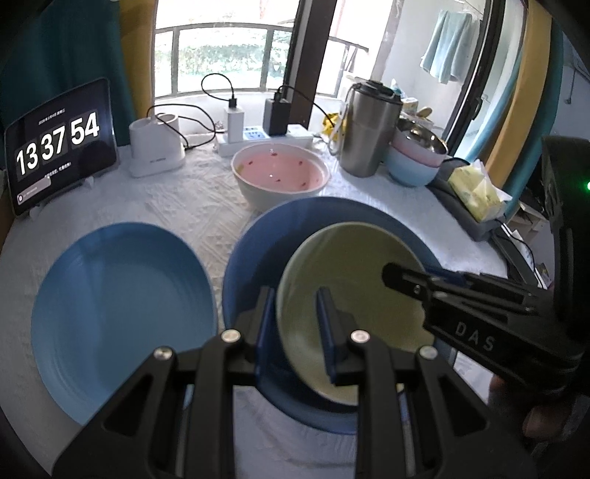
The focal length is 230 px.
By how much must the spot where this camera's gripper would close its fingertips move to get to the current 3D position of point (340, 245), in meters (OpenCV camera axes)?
(0.033, -0.029, 0.025)

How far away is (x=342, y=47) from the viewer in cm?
159.0

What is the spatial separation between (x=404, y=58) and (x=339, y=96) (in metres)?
0.90

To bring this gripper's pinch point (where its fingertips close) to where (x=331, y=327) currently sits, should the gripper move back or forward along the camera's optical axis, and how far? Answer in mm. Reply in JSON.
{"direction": "back", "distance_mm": 46}

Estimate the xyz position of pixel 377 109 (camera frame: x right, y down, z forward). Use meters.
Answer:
(0.130, -0.196, 0.289)

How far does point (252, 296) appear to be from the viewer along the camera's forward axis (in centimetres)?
14.8

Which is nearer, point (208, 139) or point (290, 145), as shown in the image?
point (290, 145)

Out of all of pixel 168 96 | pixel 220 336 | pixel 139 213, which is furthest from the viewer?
pixel 168 96

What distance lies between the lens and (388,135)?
1.079 ft

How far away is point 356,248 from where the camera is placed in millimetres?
159

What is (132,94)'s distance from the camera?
0.878 feet

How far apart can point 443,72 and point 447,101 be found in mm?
681

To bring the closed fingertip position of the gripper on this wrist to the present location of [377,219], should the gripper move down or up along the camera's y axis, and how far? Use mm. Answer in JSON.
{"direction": "up", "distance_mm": 50}

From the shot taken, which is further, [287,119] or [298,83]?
[298,83]

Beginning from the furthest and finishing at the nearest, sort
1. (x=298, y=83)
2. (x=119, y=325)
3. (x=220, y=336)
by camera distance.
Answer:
(x=298, y=83) > (x=119, y=325) > (x=220, y=336)

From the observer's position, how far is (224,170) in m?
0.34

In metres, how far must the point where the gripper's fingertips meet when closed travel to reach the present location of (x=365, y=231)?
0.07

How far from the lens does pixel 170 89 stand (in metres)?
1.34

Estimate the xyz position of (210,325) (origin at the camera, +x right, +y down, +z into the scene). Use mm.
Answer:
(-61, 65, 150)

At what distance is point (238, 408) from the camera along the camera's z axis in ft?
0.44

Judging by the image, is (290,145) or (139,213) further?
(290,145)

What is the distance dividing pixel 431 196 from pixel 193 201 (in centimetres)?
42.8

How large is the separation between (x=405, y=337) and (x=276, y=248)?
11.9cm

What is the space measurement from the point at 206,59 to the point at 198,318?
199.1cm

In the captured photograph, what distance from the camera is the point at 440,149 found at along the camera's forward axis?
345 millimetres

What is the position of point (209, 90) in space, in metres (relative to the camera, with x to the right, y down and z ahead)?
(-0.722, -1.274, 1.549)

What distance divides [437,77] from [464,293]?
74.95 inches
